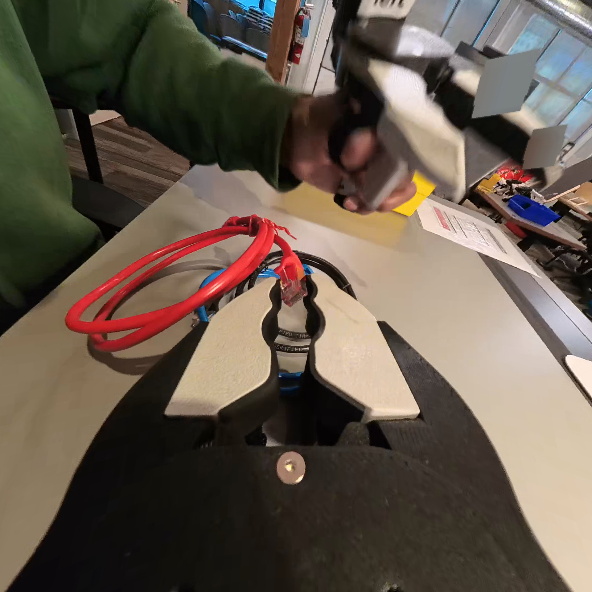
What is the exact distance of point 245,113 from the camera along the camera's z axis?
23.6 cm

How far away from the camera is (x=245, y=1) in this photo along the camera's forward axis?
3513 millimetres

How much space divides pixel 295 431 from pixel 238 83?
30.6 centimetres

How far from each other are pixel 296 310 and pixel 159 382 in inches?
7.35

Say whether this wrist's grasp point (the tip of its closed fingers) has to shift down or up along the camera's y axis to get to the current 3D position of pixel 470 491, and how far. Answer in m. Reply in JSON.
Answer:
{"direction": "down", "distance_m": 0.048}

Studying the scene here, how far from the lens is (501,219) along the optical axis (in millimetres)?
3348

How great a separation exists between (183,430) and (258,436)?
0.121 meters

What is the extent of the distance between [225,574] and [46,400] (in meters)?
0.171

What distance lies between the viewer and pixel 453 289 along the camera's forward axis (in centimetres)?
38.7

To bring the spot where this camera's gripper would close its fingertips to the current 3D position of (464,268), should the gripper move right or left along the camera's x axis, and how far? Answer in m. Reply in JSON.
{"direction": "right", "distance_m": 0.307}

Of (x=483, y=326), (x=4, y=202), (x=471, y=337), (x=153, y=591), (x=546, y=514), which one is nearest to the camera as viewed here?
(x=153, y=591)

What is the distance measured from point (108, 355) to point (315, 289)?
0.154m

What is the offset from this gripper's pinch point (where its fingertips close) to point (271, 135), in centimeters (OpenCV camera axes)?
(-2.1, -14.1, 8.7)

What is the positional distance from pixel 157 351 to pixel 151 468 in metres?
0.147

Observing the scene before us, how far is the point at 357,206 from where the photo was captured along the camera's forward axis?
0.693 ft

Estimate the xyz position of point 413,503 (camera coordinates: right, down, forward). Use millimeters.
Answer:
(21, 38, 45)

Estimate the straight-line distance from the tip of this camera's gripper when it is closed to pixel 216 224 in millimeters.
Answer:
207

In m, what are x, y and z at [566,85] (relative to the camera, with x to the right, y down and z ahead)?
(5.171, -4.012, 4.742)

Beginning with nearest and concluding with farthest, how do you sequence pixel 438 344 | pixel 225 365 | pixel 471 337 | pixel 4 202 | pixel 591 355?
pixel 225 365, pixel 4 202, pixel 438 344, pixel 471 337, pixel 591 355

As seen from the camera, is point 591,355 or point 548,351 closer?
point 548,351

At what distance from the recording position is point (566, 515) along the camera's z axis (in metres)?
0.197

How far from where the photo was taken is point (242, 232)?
20.0 centimetres

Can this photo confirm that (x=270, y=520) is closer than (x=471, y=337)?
Yes

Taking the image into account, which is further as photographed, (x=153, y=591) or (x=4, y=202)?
(x=4, y=202)

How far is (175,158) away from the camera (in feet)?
6.884

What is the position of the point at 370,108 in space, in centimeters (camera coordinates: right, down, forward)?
(4.0, -10.0, 13.2)

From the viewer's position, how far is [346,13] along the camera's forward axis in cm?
16.9
